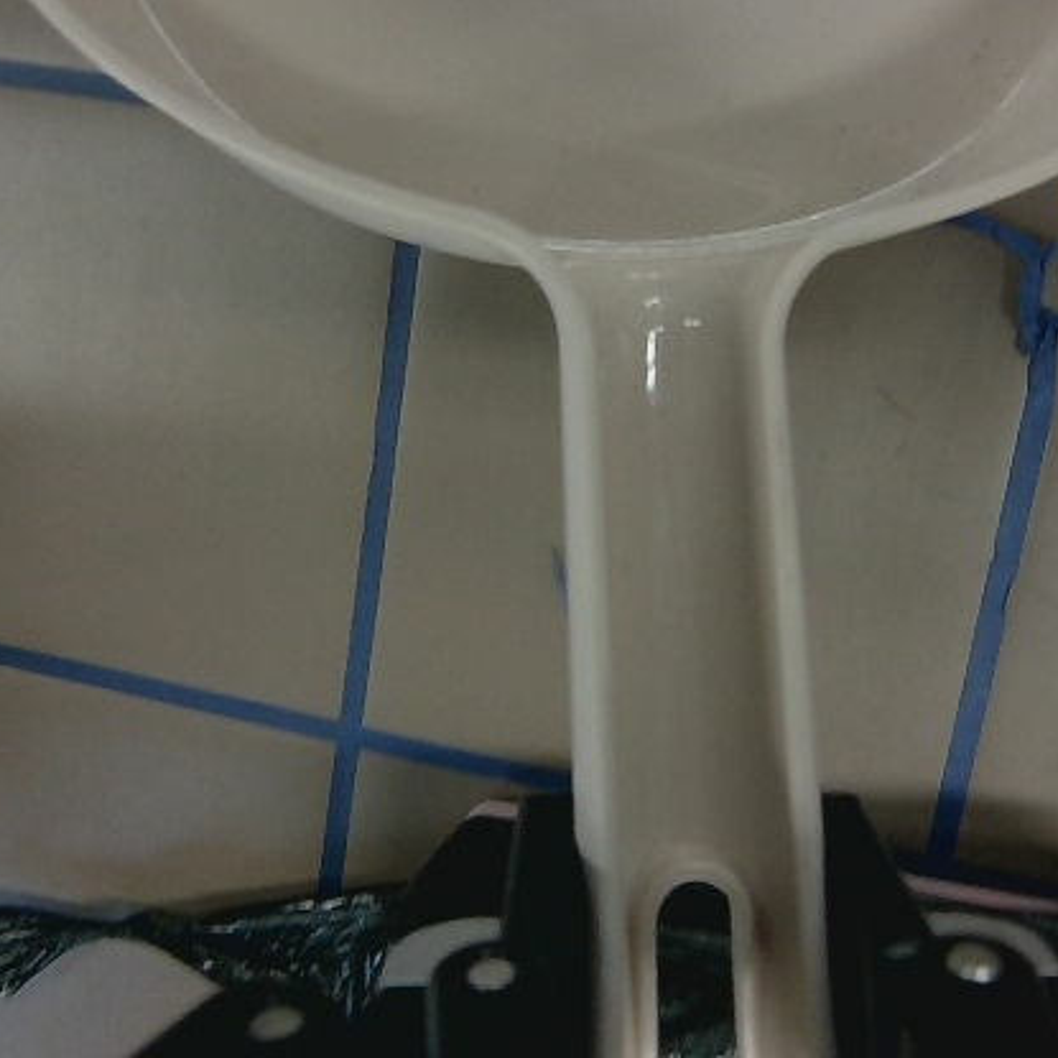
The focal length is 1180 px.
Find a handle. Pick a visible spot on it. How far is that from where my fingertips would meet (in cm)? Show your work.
Where the fingertips would meet: at (690, 874), depth ≈ 16.0 cm
Handle: at (697, 778), depth ≈ 14.8 cm
Ahead = object depth - fingertip depth = 14.8 - 16.0 = -1.2 cm
Right of the fingertips ≈ 0.0 cm
Down from the fingertips ≈ -1.6 cm
Total distance = √(ahead² + right² + down²) = √((-1.2)² + 0.0² + (-1.6)²) = 2.0 cm
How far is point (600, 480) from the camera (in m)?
0.15
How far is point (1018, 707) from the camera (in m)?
0.43
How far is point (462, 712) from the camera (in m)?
0.47
